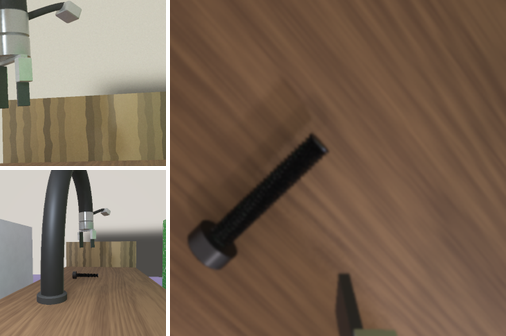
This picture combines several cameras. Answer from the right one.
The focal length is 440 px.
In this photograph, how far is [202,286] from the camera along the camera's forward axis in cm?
35.6

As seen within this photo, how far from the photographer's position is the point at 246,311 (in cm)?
36.8

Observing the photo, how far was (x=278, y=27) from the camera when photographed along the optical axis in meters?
0.306

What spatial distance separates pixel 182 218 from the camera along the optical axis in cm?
33.6

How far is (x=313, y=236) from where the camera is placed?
355 millimetres

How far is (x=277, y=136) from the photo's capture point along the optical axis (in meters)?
0.327
